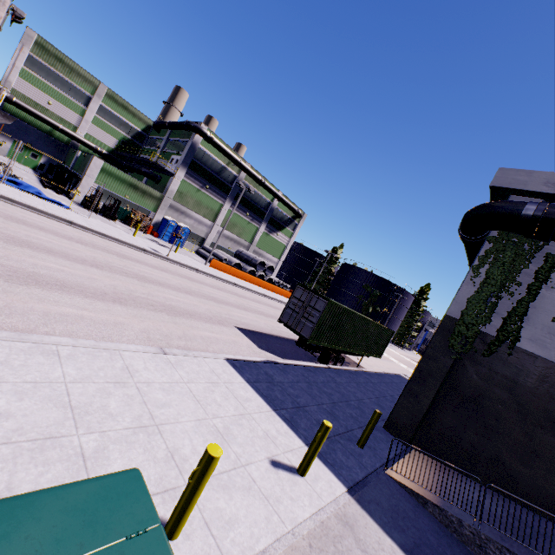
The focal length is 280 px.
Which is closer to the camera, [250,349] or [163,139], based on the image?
[250,349]

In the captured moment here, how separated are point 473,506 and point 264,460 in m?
6.13

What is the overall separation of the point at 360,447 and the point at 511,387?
18.2 feet

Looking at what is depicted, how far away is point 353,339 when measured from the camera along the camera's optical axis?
56.3ft

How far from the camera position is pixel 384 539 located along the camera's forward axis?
17.1 ft

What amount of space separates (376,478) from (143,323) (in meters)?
8.34

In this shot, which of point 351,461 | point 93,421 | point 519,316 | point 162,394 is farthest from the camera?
point 519,316

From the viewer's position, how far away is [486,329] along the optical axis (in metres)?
9.95

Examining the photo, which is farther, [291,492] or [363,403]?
[363,403]

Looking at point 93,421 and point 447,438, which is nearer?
point 93,421

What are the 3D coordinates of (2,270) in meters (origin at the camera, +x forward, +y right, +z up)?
(8.10, -8.04, 0.19)

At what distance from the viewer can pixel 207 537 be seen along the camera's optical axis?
12.0 feet

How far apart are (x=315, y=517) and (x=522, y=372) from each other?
8.52 meters

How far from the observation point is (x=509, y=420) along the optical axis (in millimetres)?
8938

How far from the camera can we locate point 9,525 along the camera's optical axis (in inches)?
77.0

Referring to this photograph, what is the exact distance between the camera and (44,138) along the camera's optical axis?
3703 cm

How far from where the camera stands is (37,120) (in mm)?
36000

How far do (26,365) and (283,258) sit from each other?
159 feet

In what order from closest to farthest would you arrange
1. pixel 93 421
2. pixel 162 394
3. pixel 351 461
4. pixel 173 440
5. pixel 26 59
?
pixel 93 421, pixel 173 440, pixel 162 394, pixel 351 461, pixel 26 59

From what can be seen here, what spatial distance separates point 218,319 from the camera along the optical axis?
14.4 metres

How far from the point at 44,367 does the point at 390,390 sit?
1764cm

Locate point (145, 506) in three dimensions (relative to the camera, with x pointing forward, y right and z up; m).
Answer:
(2.54, -1.21, -2.09)

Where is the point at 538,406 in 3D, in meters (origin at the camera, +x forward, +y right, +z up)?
(8.64, 8.11, -4.01)
